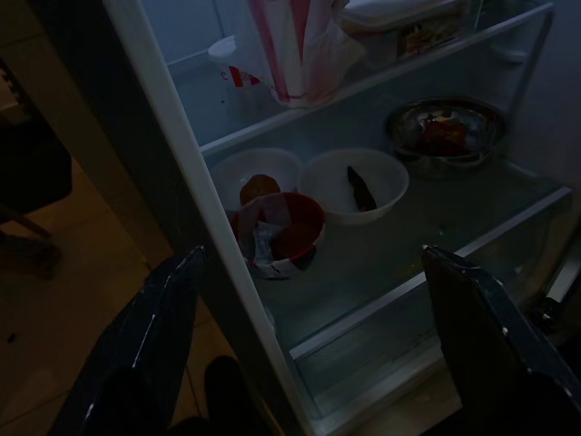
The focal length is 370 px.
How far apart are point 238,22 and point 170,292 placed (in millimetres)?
301

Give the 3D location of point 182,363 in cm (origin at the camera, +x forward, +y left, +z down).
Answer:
(8.7, 2.6, 3.5)

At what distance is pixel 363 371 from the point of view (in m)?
0.571

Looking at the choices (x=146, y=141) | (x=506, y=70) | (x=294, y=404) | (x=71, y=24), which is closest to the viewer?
(x=71, y=24)

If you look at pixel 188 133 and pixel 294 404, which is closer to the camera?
pixel 188 133

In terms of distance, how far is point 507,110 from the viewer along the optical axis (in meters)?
0.548

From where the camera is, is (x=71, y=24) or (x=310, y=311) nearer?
(x=71, y=24)

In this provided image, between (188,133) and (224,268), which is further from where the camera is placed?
(224,268)

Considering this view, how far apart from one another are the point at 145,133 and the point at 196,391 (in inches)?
28.00

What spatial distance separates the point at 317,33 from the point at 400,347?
48.0cm

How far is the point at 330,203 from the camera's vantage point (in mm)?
550

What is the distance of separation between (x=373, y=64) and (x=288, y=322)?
315 mm

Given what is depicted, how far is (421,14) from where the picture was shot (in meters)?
0.356

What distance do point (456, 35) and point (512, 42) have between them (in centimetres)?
16.3

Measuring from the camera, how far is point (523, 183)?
0.559 meters

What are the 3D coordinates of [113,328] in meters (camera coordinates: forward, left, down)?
(0.072, 0.036, 0.023)

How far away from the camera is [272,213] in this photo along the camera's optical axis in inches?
20.26

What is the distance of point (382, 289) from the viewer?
477 millimetres

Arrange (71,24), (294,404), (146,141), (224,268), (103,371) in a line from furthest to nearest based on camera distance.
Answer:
(294,404) → (224,268) → (146,141) → (71,24) → (103,371)

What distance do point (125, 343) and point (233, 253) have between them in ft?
0.605

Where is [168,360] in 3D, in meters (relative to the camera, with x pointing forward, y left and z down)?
(0.078, 0.027, 0.031)

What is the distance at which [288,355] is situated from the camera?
1.383ft

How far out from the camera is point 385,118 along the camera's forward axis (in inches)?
23.87
